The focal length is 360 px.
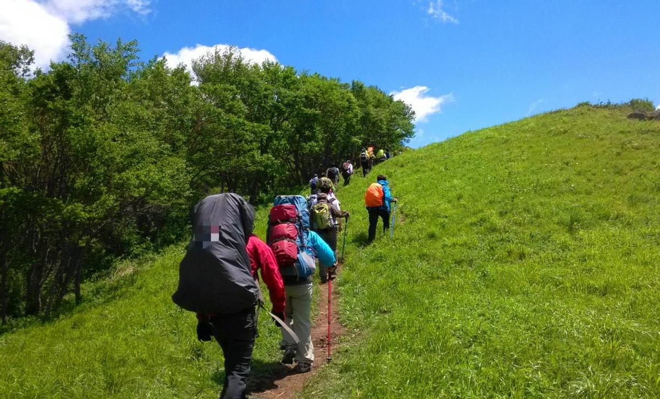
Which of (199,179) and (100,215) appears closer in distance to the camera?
(100,215)

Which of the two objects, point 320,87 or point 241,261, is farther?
point 320,87

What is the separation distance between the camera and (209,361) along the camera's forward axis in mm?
4883

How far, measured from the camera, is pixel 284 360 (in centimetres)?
478

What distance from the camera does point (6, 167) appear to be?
12.6 meters

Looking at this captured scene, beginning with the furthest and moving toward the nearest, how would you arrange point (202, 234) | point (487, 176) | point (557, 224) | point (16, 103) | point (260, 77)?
point (260, 77), point (487, 176), point (16, 103), point (557, 224), point (202, 234)

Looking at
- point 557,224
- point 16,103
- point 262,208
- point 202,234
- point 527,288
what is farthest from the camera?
point 262,208

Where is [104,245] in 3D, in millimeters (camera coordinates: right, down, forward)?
(-12810, 2628, 20734)

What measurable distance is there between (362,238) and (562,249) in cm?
515

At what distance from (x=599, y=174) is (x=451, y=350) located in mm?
11687

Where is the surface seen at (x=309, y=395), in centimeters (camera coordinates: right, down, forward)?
(-22, 217, 405)

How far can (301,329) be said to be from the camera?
461 cm

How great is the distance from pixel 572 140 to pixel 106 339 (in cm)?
1993

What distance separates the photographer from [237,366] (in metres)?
3.25

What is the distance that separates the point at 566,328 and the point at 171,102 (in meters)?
21.6

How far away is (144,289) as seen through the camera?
33.8 feet

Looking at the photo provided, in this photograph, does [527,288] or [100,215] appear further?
[100,215]

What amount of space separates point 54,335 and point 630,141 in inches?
828

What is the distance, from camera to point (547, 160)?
15422mm

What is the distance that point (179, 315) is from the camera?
6688mm

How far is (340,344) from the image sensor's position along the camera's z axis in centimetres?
529

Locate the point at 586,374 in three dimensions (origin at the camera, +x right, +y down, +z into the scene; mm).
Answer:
(2525, 1725, 3596)

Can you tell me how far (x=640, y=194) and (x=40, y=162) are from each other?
19.6 m
